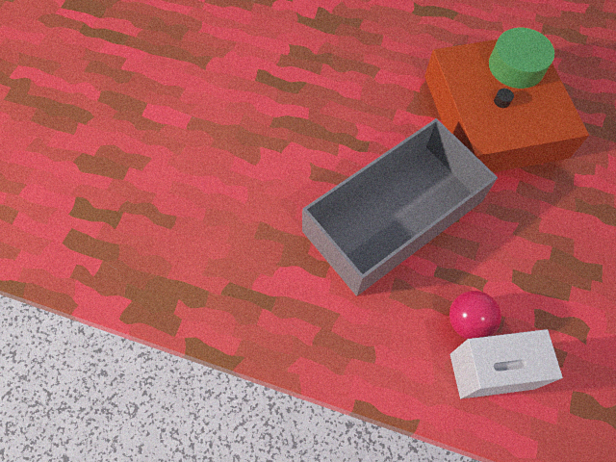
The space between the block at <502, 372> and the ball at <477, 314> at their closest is 4 millimeters.
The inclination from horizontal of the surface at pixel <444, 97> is 90°.
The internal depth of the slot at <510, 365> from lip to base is 6 millimeters.
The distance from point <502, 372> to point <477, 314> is 49 millimeters.
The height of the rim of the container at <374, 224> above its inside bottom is 42 millimeters.
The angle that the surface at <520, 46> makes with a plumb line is 90°.
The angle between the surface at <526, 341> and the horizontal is 0°.
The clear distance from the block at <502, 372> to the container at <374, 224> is 84 millimeters.
